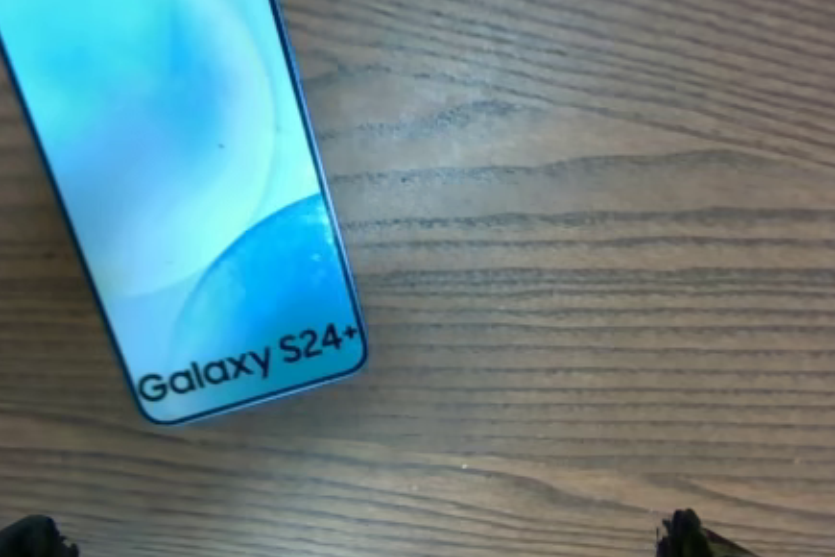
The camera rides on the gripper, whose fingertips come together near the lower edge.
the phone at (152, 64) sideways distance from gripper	left 59 millimetres
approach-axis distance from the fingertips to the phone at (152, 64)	113 millimetres
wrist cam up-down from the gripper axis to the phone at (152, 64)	up 63 millimetres
